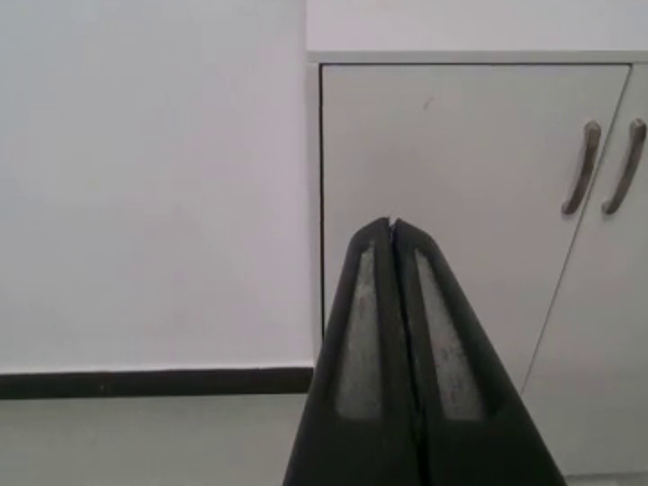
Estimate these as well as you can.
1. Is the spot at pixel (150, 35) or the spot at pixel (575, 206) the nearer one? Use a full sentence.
Measured from the camera, the closer of the spot at pixel (150, 35) and the spot at pixel (575, 206) is the spot at pixel (575, 206).
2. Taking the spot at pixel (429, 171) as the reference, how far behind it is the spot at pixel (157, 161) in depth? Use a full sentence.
The front-to-back separation from the spot at pixel (429, 171) back to the spot at pixel (157, 161) is 304 millimeters.
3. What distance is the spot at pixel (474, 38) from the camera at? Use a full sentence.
Along the camera's viewing axis, the spot at pixel (474, 38) is 451 millimeters out.
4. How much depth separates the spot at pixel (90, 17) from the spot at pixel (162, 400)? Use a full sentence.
Seen from the camera, the spot at pixel (162, 400) lies further off than the spot at pixel (90, 17) by about 392 millimeters.
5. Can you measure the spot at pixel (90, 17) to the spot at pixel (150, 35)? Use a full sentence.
Between the spot at pixel (90, 17) and the spot at pixel (150, 35), the distance is 66 millimeters.
